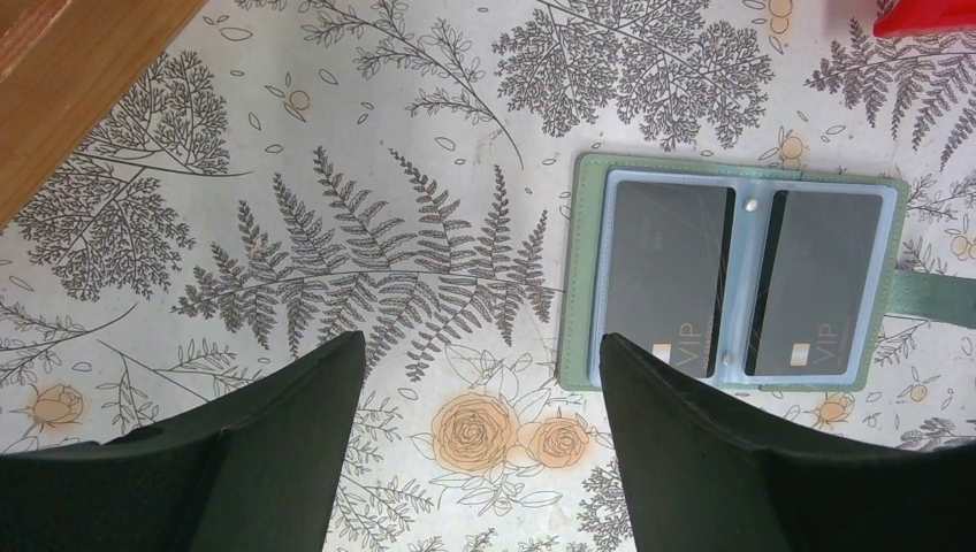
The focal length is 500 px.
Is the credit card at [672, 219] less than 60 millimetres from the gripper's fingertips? No
